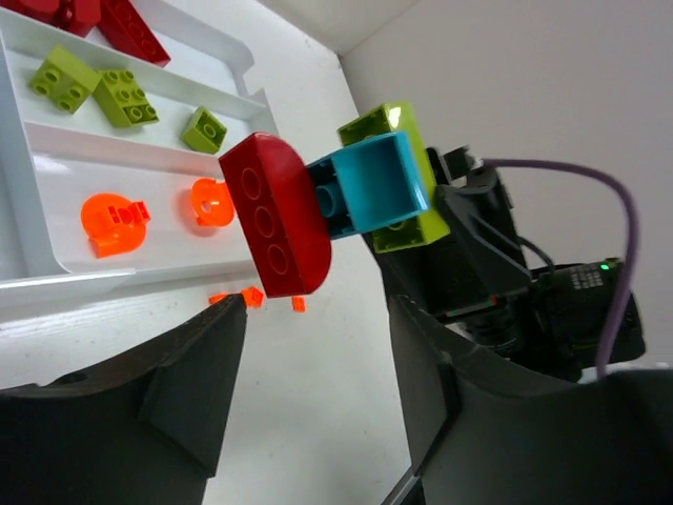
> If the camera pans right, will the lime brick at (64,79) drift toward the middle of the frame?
no
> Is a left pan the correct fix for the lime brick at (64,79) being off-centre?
yes
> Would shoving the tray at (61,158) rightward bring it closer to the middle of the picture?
yes
